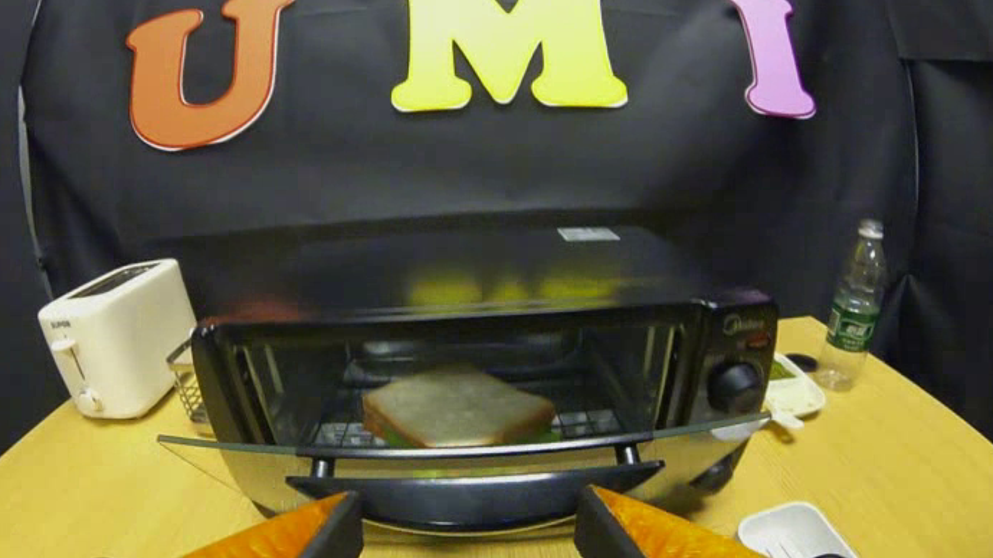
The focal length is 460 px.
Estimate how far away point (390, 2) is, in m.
0.49
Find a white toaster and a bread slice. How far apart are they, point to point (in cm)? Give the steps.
White toaster: at (120, 337), depth ~ 37.1 cm
Bread slice: at (455, 407), depth ~ 30.1 cm
Gap in the image plane ~ 35.8 cm
Depth gap = 37.1 - 30.1 = 7.0 cm
Distance = sqrt(gap in the image plane**2 + depth gap**2) = sqrt(35.8**2 + 7.0**2) = 36.5 cm
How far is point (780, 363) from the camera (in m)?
0.43
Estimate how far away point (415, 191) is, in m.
0.57
